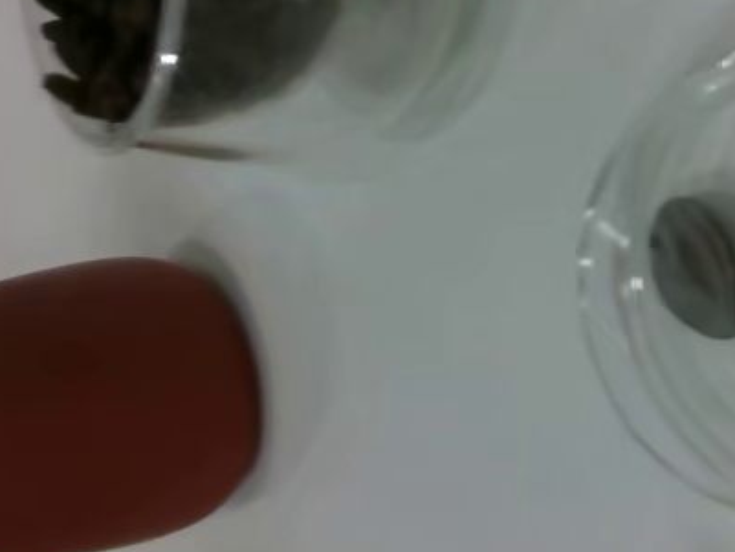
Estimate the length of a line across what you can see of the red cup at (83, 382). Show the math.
Physical size ≈ 8.9 cm
Edges: (64, 269), (112, 547)
Size in the image = √((112 - 64)² + (547 - 269)²) = 282 px
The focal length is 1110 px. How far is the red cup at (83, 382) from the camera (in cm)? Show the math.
Distance from the camera = focal length · physical size / size in the image = 1110 · 8.9 / 282 = 35.0 cm
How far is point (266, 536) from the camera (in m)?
0.377
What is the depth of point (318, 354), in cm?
33.6
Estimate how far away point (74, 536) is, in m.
0.335
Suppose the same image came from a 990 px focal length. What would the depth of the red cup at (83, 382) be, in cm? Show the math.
Distance from the camera = focal length · physical size / size in the image = 990 · 8.9 / 282 = 31.2 cm
